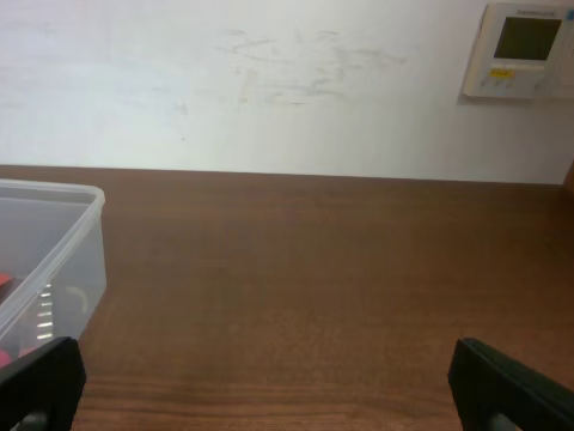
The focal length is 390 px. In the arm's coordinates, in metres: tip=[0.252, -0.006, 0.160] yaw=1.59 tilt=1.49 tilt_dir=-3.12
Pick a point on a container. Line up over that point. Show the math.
Container: pixel (18, 228)
Where the gripper would land: below the image
Error right in the image ≈ -0.219 m
Error up in the image ≈ 0.233 m
Image right, in the arm's axes = (cos(yaw), sin(yaw)) = (cos(1.59), sin(1.59)) = (-0.019, 1.000)
Image up, in the arm's axes = (-sin(yaw), cos(yaw)) = (-1.000, -0.019)
Move = error right × image right + error up × image up = -0.219 × (-0.019, 1.000) + 0.233 × (-1.000, -0.019) = (-0.229, -0.223) m
Target = tip + move = (0.252, -0.006) + (-0.229, -0.223) = (0.023, -0.229) m
Distance to move = √((-0.229)² + (-0.223)²) = 0.320 m
Lined up before the move (within 0.02 m)? 0.320 ≥ 0.02, so no
